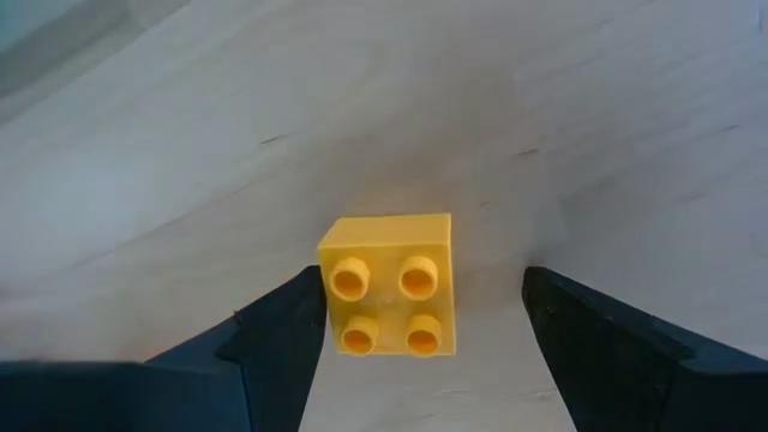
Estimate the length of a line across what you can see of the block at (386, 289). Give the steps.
Real size ≈ 3.6 cm
Opposite edges: (383, 216), (389, 352)
Apparent size = √((389 − 383)² + (352 − 216)²) = 136 px
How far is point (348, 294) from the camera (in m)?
0.094
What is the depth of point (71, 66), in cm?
10.5
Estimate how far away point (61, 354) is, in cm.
14.7
